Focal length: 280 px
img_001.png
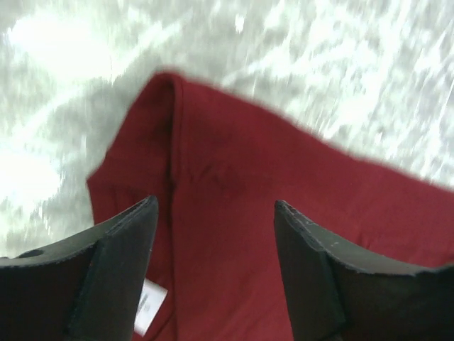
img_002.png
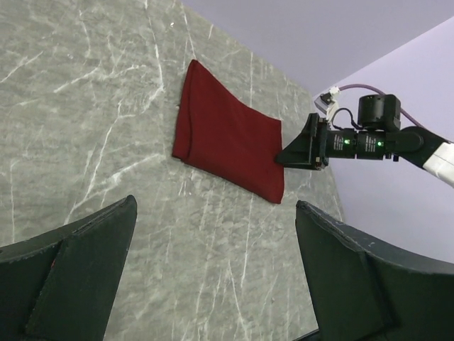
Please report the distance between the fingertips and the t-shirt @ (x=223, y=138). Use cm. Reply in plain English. The t-shirt @ (x=223, y=138) is 39.6 centimeters away.
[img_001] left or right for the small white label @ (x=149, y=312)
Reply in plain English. I'm going with left.
